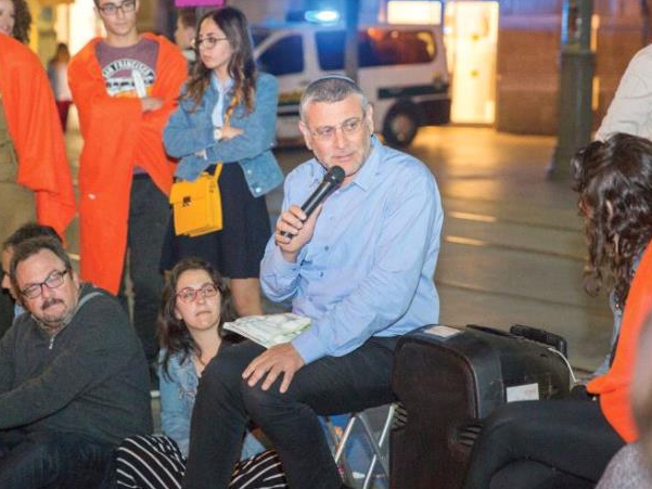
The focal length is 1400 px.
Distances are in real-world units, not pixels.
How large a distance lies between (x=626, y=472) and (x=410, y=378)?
1.57 metres

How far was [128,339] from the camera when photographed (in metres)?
5.41

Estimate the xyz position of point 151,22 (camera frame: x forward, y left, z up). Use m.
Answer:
(33.69, 4.21, 5.36)

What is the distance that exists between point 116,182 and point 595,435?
3.84 meters

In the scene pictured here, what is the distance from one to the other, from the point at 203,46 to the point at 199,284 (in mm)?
1456

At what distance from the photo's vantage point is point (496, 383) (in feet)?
13.9

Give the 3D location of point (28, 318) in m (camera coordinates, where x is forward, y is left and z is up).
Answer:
(5.56, 1.18, -0.29)

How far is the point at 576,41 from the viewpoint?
1676 cm

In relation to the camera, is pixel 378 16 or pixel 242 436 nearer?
pixel 242 436

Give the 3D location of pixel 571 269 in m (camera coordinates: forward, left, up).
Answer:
(10.32, -1.80, -0.18)

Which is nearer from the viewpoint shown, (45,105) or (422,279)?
(422,279)

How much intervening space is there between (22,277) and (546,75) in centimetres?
2049

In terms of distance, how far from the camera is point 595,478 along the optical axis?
3.78 meters

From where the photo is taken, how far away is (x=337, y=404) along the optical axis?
15.3 ft

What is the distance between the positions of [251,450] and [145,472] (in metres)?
0.48

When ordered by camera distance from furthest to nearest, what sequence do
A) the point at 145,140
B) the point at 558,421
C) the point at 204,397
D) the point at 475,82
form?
the point at 475,82
the point at 145,140
the point at 204,397
the point at 558,421

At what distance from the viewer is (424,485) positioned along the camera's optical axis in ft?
14.5

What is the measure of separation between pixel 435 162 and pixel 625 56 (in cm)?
672

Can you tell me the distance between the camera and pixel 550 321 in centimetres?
853

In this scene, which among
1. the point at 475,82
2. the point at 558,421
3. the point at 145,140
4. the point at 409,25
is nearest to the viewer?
the point at 558,421

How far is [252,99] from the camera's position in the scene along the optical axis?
648cm

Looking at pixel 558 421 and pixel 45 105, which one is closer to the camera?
pixel 558 421

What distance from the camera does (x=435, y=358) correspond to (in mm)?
4331
